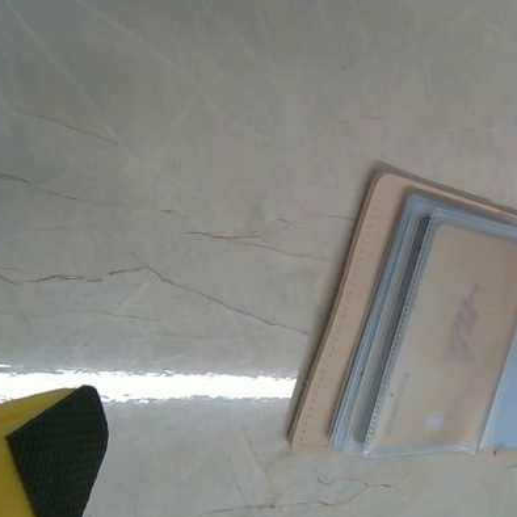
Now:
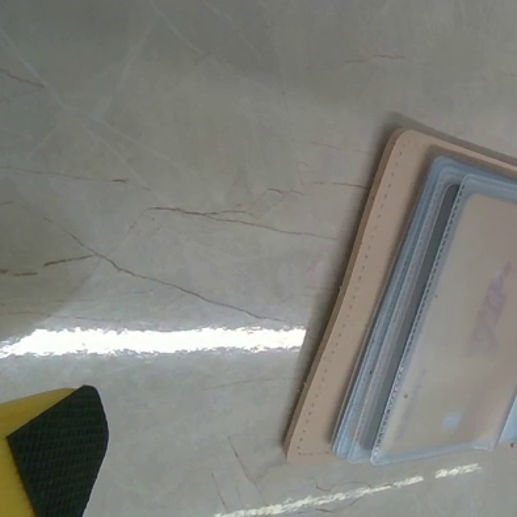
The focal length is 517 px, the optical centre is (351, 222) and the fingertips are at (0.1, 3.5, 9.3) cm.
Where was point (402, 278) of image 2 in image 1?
[385, 293]
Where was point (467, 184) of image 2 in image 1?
[437, 216]
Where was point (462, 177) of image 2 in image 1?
[432, 211]
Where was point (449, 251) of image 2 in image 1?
[424, 271]
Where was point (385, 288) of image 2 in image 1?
[371, 301]
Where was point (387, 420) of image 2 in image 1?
[377, 416]
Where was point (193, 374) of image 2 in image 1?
[216, 369]
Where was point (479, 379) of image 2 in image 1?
[457, 385]
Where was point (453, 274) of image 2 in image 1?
[428, 291]
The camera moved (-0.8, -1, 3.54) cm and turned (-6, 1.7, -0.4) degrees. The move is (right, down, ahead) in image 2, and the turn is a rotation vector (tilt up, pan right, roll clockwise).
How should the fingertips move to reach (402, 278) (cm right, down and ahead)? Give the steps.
Match in image 1: (385, 293)
Lens distortion: small
Corrected for the turn = (385, 293) rotated by (6, -1.7, 0.4) degrees = (369, 239)
Parallax in y = 239 - 278 = -39 px
Pixels from centre = 239 - 222 = 17 px
Depth = (focal length * move down - pixels from centre * move ahead) / parallax = (517 * (-1) - 17 * 3.54) / (-39) = (-517 - 60.18) / (-39) = -577.18 / (-39) = 14.8 cm
Right of the camera = (x - centre x) * depth / focal length = (402 - 351) * 14.8 / 517 = 1.5 cm
Down from the camera = (y - centre y) * depth / focal length = (278 - 222) * 14.8 / 517 = 1.6 cm
Offset = (right, down, depth) - fingertips = (1.5, 1.6, 14.8) - (0.1, 3.5, 9.3) = (1.4, -1.9, 5.5) cm
Between the fingers? no
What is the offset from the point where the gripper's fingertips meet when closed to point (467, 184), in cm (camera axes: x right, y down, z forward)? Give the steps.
Match in image 1: (437, 216)
Lens distortion: small
Corrected for the turn = (437, 216) rotated by (6, -1.7, 0.4) degrees = (422, 162)
Parallax in x = 422 - 467 = -45 px
Pixels from centre = 422 - 351 = 71 px
Depth = (focal length * move right - pixels from centre * move ahead) / parallax = (517 * (-0.8) - 71 * 3.54) / (-45) = (-413.6 - 251.34) / (-45) = -664.94 / (-45) = 14.8 cm
Right of the camera = (x - centre x) * depth / focal length = (467 - 351) * 14.8 / 517 = 3.3 cm
Down from the camera = (y - centre y) * depth / focal length = (184 - 222) * 14.8 / 517 = -1.1 cm
Offset = (right, down, depth) - fingertips = (3.3, -1.1, 14.8) - (0.1, 3.5, 9.3) = (3.2, -4.6, 5.5) cm
Between the fingers? no
